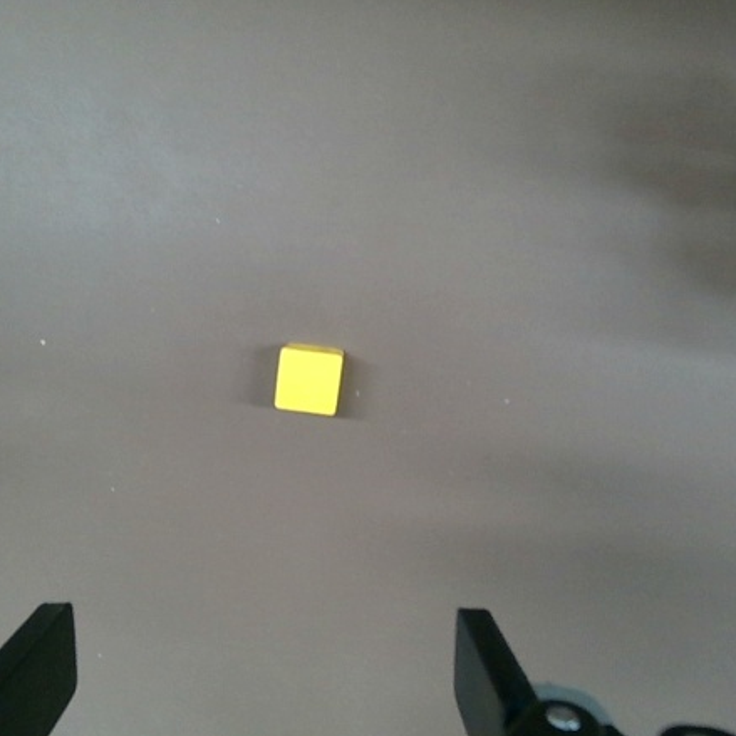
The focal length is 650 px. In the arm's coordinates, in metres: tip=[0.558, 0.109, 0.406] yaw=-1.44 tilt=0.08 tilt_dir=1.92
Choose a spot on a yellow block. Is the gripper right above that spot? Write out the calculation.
Yellow block: pixel (307, 369)
Spot straight below the gripper: (332, 400)
Error right in the image ≈ -0.020 m
Error up in the image ≈ 0.026 m
Image right, in the arm's axes = (cos(yaw), sin(yaw)) = (cos(-1.44), sin(-1.44)) = (0.130, -0.991)
Image up, in the arm's axes = (-sin(yaw), cos(yaw)) = (0.991, 0.130)
Move = error right * image right + error up * image up = -0.020 * (0.130, -0.991) + 0.026 * (0.991, 0.130) = (0.023, 0.023) m
Goal = tip + move = (0.558, 0.109) + (0.023, 0.023) = (0.581, 0.132) m
Distance to move = sqrt(0.023^2 + 0.023^2) = 0.033 m
Lined up (within 0.02 m)? 0.033 >= 0.02, so no
